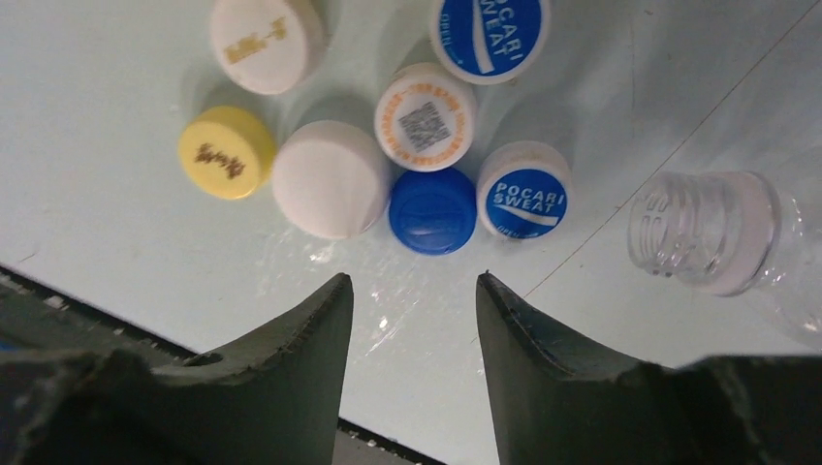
Looking at the dark-blue label seen at (526, 202), how wide is it?
0.9 in
For this photo, is the white cap seen at (267, 31) or the yellow cap seen at (227, 147) closer to the camera?
Options: the yellow cap | the white cap
the white cap
